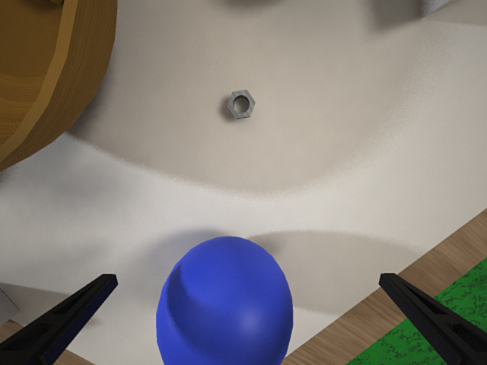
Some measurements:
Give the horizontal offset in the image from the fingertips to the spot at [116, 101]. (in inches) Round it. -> 3 inches to the left
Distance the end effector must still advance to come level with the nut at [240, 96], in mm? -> roughly 44 millimeters
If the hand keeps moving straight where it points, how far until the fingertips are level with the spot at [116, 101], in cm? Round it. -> roughly 5 centimeters
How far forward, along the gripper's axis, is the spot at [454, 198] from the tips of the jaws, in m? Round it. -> roughly 0.05 meters
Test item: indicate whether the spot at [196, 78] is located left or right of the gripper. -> left
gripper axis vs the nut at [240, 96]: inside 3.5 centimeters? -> no
